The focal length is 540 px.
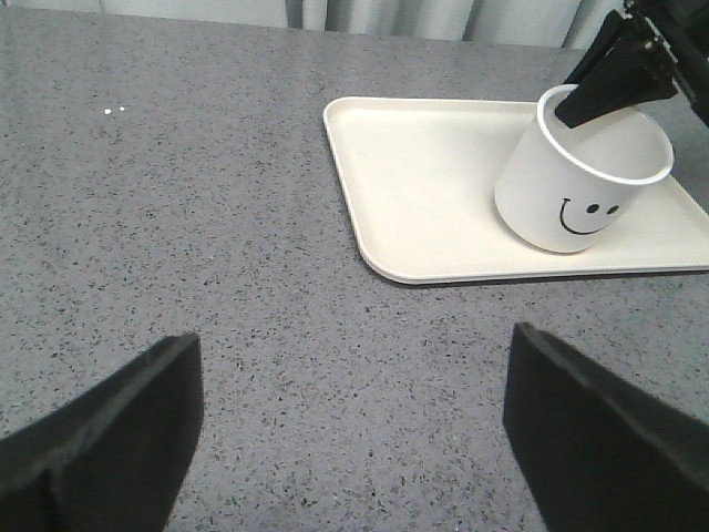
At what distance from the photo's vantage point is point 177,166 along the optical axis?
0.408 meters

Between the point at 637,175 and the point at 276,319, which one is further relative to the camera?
the point at 637,175

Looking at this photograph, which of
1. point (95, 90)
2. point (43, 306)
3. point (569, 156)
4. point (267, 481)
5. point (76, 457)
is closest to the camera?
point (76, 457)

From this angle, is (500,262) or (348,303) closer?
(348,303)

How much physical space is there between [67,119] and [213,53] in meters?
0.165

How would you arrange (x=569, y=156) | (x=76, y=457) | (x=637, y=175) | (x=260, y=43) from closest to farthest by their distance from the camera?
(x=76, y=457)
(x=569, y=156)
(x=637, y=175)
(x=260, y=43)

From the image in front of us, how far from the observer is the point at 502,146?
1.629ft

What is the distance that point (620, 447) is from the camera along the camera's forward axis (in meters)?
0.077

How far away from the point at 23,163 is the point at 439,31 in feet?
1.564

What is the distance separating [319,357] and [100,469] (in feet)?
0.787

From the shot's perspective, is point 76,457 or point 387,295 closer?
point 76,457

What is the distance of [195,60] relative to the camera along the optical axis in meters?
0.522

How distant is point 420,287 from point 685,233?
0.799 feet

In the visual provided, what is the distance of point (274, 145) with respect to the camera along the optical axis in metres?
0.447

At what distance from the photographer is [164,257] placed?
0.344 m

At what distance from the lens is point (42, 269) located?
322 millimetres

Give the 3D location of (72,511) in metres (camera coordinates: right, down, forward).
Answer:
(-0.035, 0.033, 0.068)

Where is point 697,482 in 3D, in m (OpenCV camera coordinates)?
(0.040, 0.028, 0.064)

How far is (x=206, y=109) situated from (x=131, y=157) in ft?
0.292

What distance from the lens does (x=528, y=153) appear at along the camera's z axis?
36.4 cm

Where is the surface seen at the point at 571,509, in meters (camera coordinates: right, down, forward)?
(0.035, 0.043, 0.089)

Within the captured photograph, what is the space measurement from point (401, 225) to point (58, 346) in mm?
230

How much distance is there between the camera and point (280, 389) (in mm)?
292
